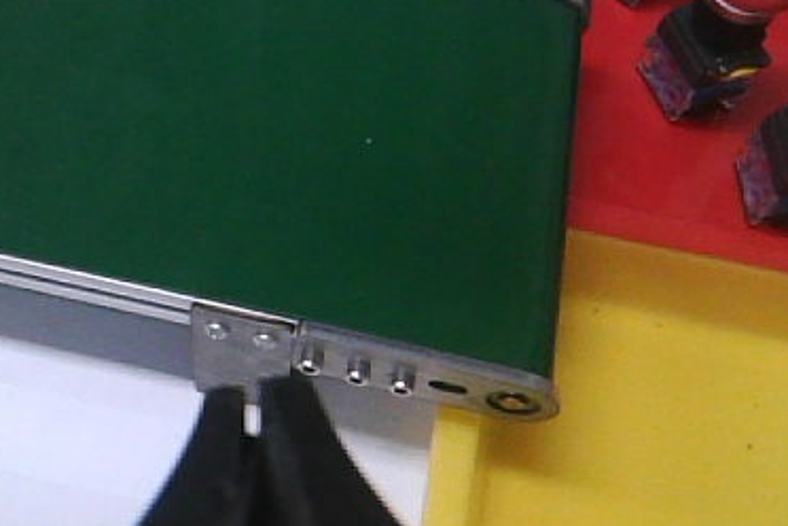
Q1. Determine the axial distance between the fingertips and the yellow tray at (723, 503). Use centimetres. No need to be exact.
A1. 20

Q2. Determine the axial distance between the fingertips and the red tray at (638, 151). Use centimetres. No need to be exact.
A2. 31

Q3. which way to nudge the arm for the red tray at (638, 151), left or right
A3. right

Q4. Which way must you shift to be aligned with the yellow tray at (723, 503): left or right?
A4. right

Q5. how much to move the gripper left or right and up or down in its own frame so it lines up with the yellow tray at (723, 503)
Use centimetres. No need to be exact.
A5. right by 16, down by 16

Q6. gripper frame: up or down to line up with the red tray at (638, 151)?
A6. down

